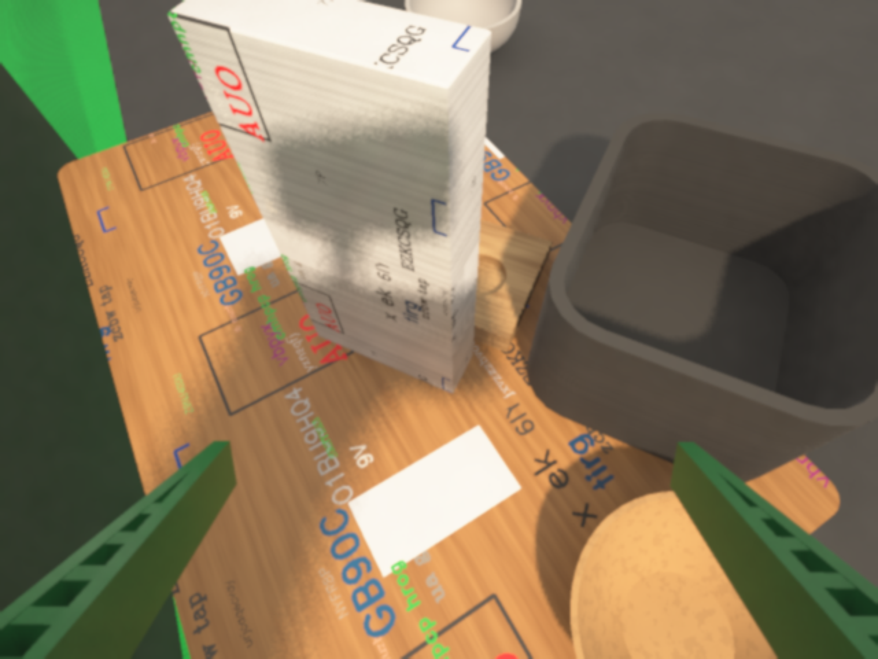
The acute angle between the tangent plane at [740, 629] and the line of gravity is 46°.
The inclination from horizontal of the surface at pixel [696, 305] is 0°.
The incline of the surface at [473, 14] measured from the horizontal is 43°.
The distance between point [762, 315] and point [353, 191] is 27 cm.
